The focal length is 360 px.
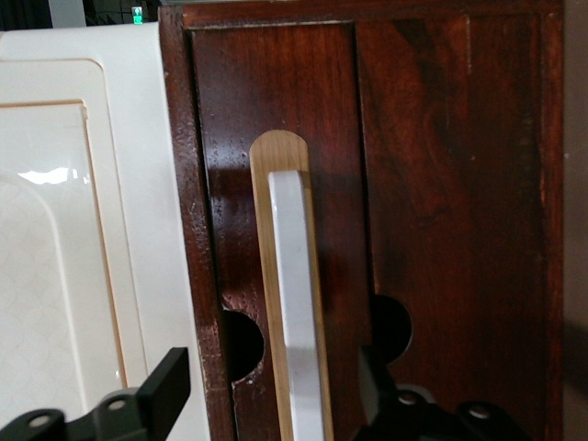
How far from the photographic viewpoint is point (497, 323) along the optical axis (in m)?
0.200

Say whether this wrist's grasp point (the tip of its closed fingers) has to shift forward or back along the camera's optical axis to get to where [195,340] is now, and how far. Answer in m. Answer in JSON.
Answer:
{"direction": "forward", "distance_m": 0.026}

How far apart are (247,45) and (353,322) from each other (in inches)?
5.94

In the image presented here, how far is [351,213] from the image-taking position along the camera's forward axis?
0.607 feet

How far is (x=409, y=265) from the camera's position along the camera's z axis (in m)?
0.191

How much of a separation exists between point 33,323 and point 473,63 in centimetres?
26.2

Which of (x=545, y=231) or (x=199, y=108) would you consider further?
(x=545, y=231)

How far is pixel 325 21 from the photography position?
173mm

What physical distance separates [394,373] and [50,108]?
22.2 centimetres

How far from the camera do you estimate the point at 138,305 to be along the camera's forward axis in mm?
184

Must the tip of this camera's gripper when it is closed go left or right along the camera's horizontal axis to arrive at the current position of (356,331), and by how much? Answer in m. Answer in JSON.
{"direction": "right", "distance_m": 0.044}

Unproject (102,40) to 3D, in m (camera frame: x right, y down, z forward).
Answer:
(-0.092, -0.087, 0.167)

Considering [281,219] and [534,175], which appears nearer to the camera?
[281,219]

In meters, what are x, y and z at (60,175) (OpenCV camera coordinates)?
(-0.115, -0.024, 0.173)

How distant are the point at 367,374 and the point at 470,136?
5.20 inches

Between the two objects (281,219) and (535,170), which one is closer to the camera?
(281,219)

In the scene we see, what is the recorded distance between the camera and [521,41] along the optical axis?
7.13 inches

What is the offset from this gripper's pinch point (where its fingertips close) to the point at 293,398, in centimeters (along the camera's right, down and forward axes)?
(1.1, 2.7, 0.0)

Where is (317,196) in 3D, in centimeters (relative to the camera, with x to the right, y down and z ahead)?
(1.1, -1.5, 18.3)

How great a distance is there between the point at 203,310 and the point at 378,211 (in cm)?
10.5

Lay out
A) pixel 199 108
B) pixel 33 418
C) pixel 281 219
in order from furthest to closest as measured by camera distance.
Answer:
pixel 199 108, pixel 281 219, pixel 33 418

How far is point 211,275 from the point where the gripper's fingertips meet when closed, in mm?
46

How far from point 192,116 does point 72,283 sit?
0.343ft

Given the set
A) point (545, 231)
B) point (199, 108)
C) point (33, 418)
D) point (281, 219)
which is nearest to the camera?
point (33, 418)

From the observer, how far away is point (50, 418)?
0.098 meters

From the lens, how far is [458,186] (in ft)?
0.616

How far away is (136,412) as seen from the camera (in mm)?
102
